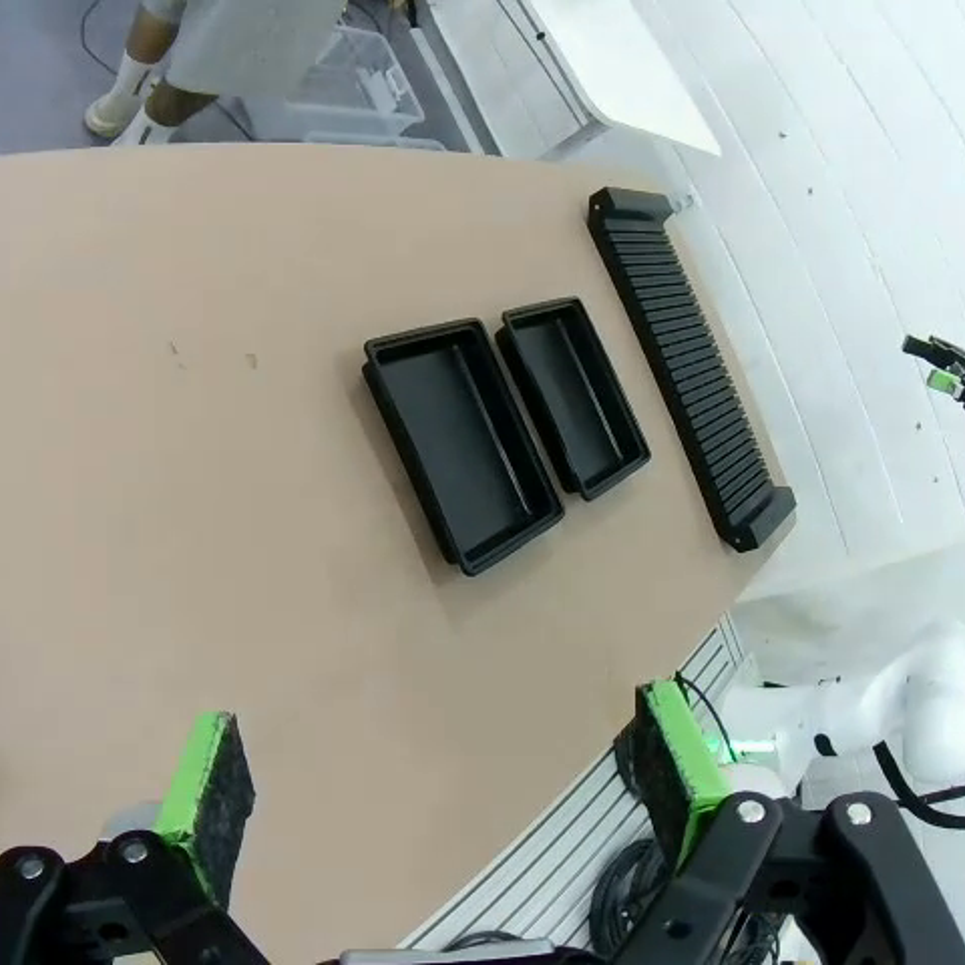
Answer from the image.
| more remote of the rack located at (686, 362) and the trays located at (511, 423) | rack |
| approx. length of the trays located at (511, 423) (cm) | 19.1 |
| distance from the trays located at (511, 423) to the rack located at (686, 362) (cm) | 37.3 |
